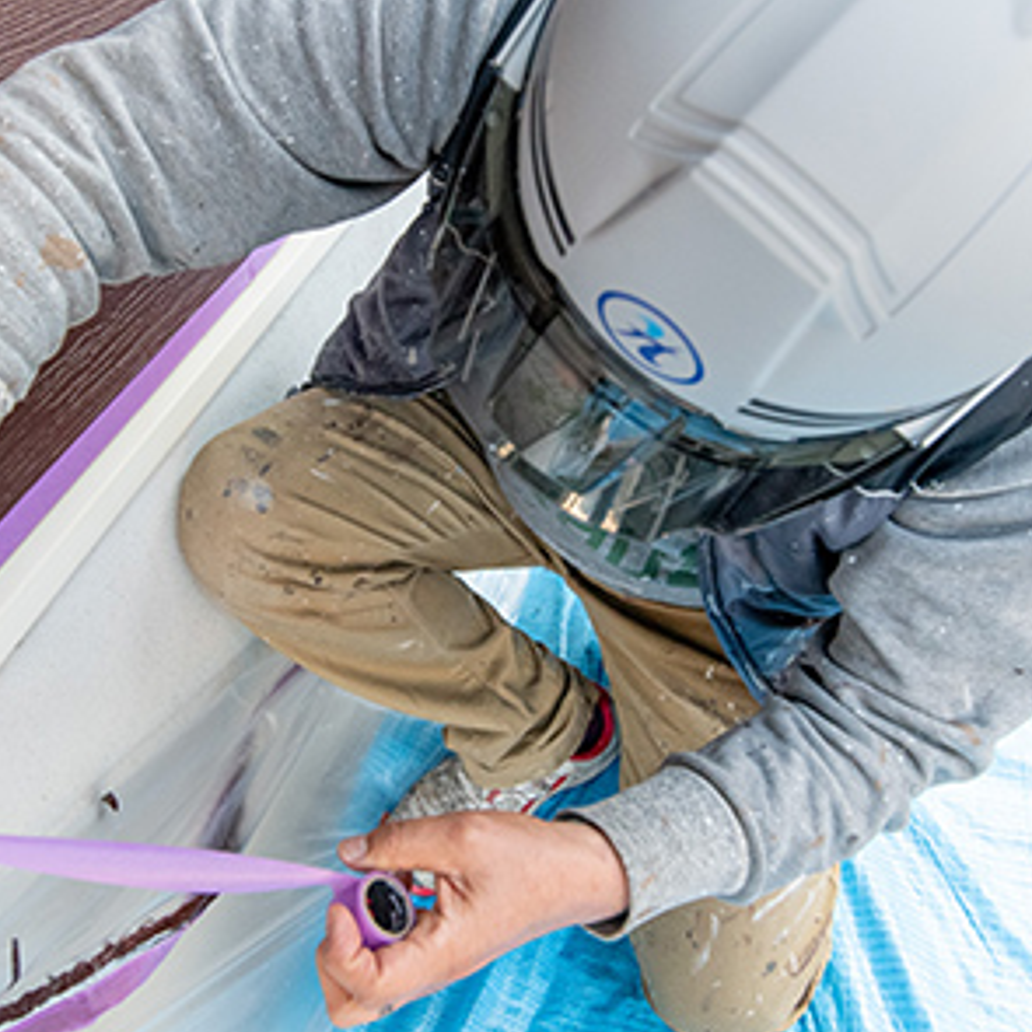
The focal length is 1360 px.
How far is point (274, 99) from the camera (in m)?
0.59
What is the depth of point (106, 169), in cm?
55.6
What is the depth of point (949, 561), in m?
0.60
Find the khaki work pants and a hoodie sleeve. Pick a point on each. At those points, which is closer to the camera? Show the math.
Khaki work pants: pixel (446, 659), depth ≈ 87.5 cm
Hoodie sleeve: pixel (148, 176), depth ≈ 56.9 cm
Depths: 56.9 < 87.5
Closer to the camera: hoodie sleeve
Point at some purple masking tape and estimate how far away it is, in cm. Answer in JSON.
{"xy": [148, 865], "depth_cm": 56.0}
